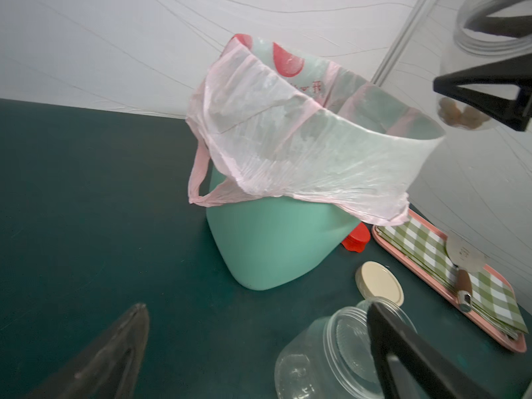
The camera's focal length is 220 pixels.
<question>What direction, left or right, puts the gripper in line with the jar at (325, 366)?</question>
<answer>right</answer>
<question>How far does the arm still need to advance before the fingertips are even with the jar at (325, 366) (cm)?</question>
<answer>4.3 cm</answer>
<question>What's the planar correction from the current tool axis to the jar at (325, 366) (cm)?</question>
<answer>right by 5.7 cm, then down by 11.7 cm</answer>
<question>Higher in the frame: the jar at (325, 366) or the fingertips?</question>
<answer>the fingertips</answer>
